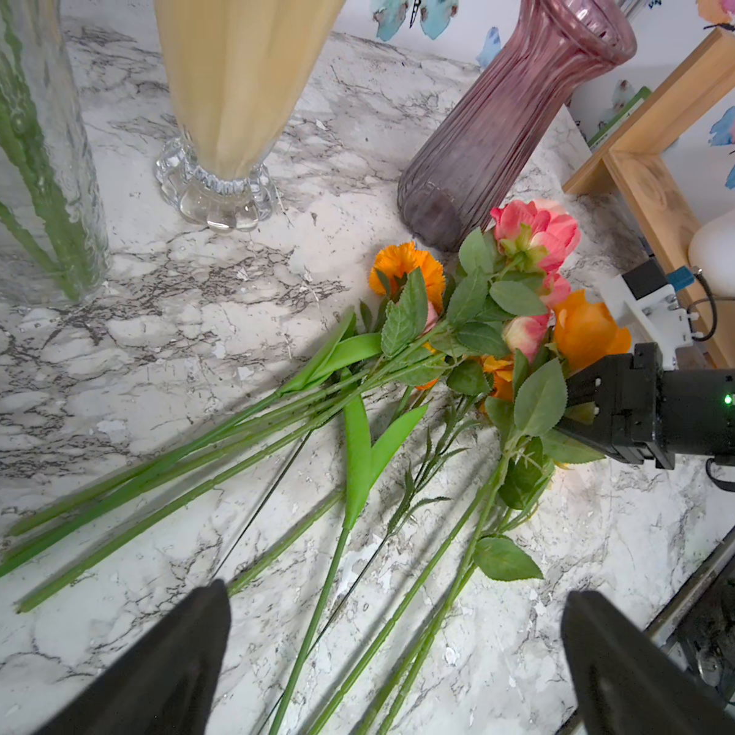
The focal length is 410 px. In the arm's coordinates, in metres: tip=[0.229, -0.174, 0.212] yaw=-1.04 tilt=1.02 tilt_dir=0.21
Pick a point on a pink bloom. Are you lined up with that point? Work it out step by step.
Pink bloom: at (525, 332)
Spot straight below the gripper: (248, 603)
Offset right in the image ≈ 0.188 m
Offset up in the image ≈ 0.192 m
Image right, in the arm's axes = (cos(yaw), sin(yaw)) = (cos(-1.04), sin(-1.04)) = (0.506, -0.862)
Image up, in the arm's axes = (-sin(yaw), cos(yaw)) = (0.862, 0.506)
Move = offset right × image right + offset up × image up = 0.188 × (0.506, -0.862) + 0.192 × (0.862, 0.506) = (0.261, -0.065) m
New position = tip + move = (0.229, -0.174) + (0.261, -0.065) = (0.490, -0.239) m
Distance to move = √(0.261² + (-0.065)²) = 0.269 m
Lined up (within 0.02 m)? 0.269 ≥ 0.02, so no
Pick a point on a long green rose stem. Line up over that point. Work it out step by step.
Long green rose stem: at (489, 488)
Spot straight below the gripper: (248, 603)
Offset right in the image ≈ 0.186 m
Offset up in the image ≈ 0.081 m
Image right, in the arm's axes = (cos(yaw), sin(yaw)) = (cos(-1.04), sin(-1.04)) = (0.506, -0.862)
Image up, in the arm's axes = (-sin(yaw), cos(yaw)) = (0.862, 0.506)
Move = offset right × image right + offset up × image up = 0.186 × (0.506, -0.862) + 0.081 × (0.862, 0.506) = (0.164, -0.119) m
New position = tip + move = (0.229, -0.174) + (0.164, -0.119) = (0.393, -0.293) m
Distance to move = √(0.164² + (-0.119)²) = 0.203 m
Already lined up (within 0.02 m)? 0.203 ≥ 0.02, so no
